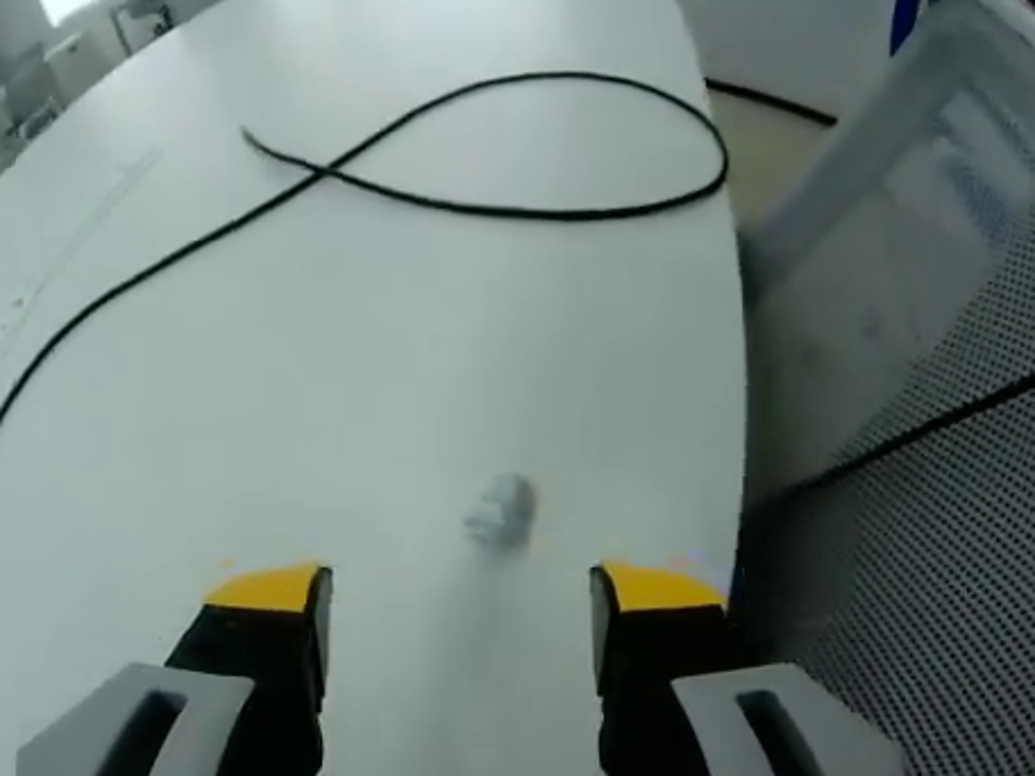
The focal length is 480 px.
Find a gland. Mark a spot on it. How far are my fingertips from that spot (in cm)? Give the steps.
Where the fingertips would meet: at (472, 578), depth ≈ 11.6 cm
Gland: at (502, 509), depth ≈ 19.5 cm
Forward = object depth - fingertip depth = 19.5 - 11.6 = 7.9 cm
Right of the fingertips ≈ 1.5 cm
Down from the fingertips ≈ 0.7 cm
Total distance = √(forward² + right² + down²) = √(7.9² + 1.5² + 0.7²) = 8.1 cm
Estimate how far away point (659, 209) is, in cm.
29.2
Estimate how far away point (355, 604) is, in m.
0.183
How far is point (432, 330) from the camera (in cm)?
25.6
